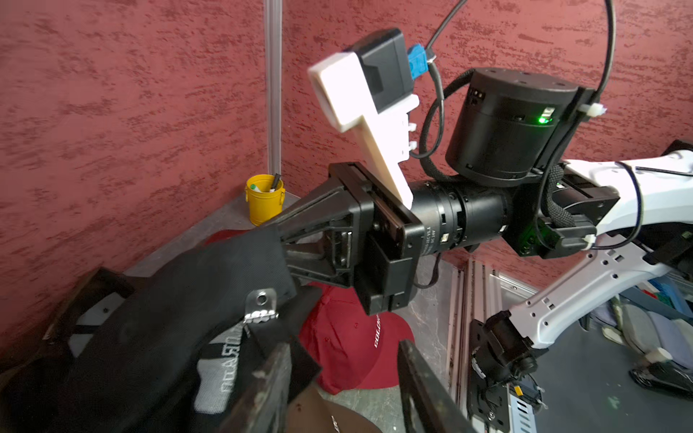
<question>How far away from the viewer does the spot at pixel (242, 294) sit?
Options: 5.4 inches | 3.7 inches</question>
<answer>5.4 inches</answer>
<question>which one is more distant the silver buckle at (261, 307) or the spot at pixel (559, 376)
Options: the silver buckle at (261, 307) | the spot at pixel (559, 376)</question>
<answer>the spot at pixel (559, 376)</answer>
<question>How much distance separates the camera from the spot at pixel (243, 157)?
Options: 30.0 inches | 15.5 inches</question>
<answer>30.0 inches</answer>
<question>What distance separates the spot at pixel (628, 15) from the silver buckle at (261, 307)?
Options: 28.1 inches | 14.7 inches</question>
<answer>28.1 inches</answer>
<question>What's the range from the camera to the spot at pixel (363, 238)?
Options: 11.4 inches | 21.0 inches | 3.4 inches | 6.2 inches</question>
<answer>6.2 inches</answer>
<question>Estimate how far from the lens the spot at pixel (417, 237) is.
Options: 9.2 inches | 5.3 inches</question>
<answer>5.3 inches</answer>
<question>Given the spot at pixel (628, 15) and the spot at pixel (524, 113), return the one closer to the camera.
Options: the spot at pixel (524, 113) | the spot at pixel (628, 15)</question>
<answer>the spot at pixel (524, 113)</answer>
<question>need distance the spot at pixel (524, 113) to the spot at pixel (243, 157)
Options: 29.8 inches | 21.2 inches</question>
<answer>29.8 inches</answer>
